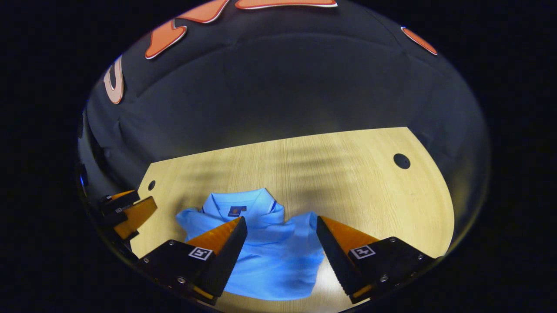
Q: distance camera the point at [244, 175]
No need to be exact. Tell me briefly.
A: 33 centimetres from the camera.
Q: Give the pixel coordinates of the shirt.
A: [270, 257]
